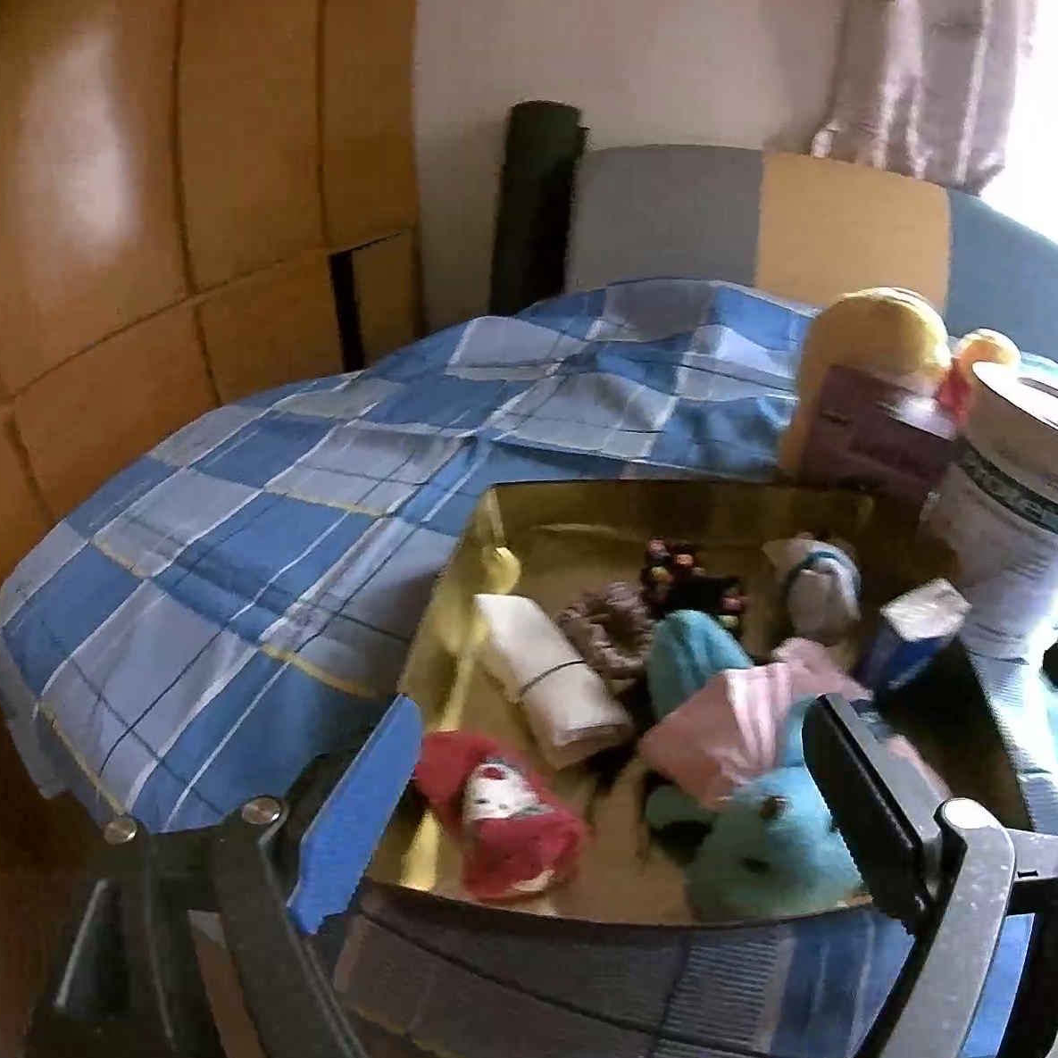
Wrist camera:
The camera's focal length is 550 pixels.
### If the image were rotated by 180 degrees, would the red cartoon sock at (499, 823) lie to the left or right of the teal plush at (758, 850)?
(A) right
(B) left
A

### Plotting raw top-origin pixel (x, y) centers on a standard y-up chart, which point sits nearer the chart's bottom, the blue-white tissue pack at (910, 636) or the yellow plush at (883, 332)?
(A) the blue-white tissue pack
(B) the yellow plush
B

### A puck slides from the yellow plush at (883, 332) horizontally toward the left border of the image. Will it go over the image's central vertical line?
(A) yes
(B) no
A

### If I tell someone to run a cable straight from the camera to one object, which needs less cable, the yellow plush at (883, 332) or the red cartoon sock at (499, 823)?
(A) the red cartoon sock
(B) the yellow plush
A

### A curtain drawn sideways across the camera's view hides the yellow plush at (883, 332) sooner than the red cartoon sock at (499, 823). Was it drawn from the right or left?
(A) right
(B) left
A

